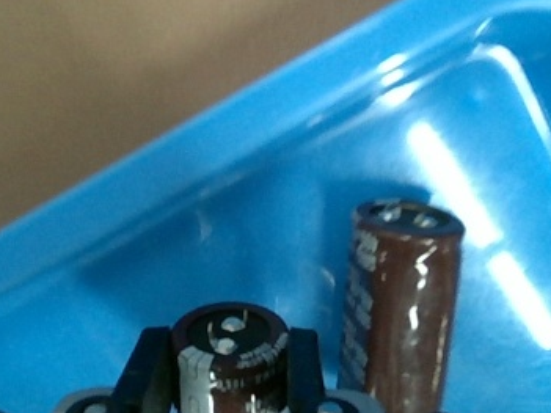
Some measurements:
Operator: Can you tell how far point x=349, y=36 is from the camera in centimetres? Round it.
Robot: 13 centimeters
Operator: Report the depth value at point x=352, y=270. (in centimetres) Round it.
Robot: 17 centimeters
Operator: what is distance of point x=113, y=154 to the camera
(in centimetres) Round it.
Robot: 17 centimeters
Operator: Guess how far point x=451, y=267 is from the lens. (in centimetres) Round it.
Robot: 16 centimeters
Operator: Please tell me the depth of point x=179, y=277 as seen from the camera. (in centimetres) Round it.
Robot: 18 centimeters
